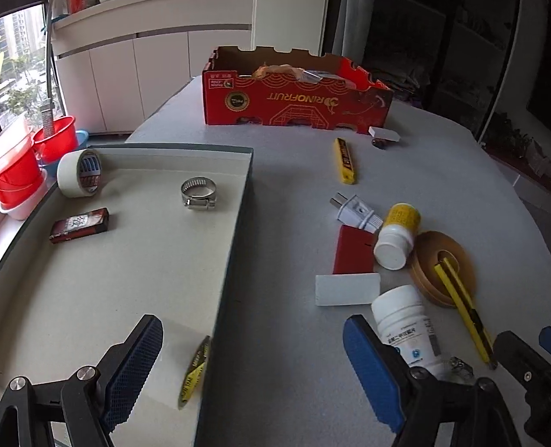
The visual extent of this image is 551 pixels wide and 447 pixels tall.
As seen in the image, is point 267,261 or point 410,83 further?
point 410,83

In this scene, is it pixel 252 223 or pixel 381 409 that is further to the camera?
pixel 252 223

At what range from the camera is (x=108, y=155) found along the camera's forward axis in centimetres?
26.6

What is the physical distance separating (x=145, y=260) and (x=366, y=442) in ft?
0.708

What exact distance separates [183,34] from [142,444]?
1.305 meters

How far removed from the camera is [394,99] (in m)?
0.963

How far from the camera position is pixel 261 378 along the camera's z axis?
0.150 metres

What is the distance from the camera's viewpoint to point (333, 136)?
38.7 centimetres

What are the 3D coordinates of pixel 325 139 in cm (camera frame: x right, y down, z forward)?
(7.5, -12.5, 37.6)

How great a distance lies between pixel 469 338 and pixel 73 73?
1.787 m

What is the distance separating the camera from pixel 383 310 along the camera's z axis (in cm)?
16.7

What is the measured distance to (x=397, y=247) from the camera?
0.203 m

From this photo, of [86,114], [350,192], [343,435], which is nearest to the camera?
[343,435]

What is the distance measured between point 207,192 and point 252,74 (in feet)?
1.282

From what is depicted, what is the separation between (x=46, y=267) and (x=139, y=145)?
0.165 meters

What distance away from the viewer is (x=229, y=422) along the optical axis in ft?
0.417

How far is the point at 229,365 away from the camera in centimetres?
15.4

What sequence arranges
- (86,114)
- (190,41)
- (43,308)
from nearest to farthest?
(43,308), (190,41), (86,114)

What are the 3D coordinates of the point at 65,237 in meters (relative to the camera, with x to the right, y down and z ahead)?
(-0.197, 0.009, 0.193)

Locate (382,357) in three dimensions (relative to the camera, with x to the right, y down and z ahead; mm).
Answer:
(38, 45, 78)

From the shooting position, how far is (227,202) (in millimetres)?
253

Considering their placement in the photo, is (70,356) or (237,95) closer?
(70,356)

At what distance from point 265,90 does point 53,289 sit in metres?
0.350
